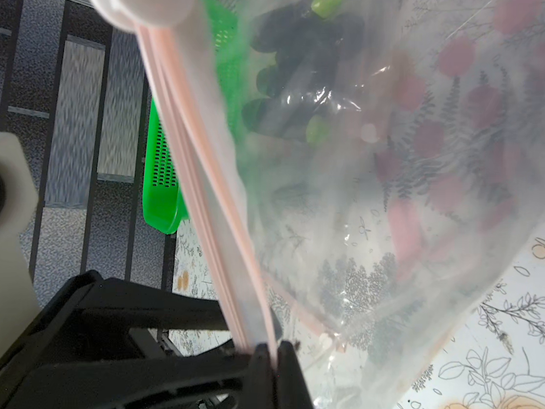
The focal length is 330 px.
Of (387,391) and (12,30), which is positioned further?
(12,30)

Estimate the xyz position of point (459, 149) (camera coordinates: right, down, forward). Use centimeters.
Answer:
(12.8, -3.6, 22.4)

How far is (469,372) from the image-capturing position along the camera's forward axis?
0.705 feet

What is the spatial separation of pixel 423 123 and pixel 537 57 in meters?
0.077

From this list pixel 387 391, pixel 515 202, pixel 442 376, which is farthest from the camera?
pixel 387 391

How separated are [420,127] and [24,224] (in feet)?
0.822

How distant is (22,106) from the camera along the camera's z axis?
667mm

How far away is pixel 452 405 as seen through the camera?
0.733 feet

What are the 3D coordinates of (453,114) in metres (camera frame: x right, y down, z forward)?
(0.128, -0.060, 0.229)

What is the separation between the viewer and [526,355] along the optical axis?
19.0cm

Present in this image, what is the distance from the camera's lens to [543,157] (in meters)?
0.183

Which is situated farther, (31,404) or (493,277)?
(493,277)

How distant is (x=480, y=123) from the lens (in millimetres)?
213

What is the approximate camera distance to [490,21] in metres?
0.210

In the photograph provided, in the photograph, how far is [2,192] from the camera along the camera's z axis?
0.110 m

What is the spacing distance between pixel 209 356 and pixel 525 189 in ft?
0.629

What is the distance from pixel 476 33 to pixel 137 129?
745mm

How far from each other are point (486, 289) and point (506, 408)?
6.0 cm

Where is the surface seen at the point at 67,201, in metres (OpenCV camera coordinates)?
(-0.444, -0.008, 0.711)

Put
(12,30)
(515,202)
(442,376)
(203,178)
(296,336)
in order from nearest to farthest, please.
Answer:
(203,178)
(515,202)
(442,376)
(296,336)
(12,30)

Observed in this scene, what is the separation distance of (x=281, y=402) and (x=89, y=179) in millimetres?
783

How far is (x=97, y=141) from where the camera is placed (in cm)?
74.2
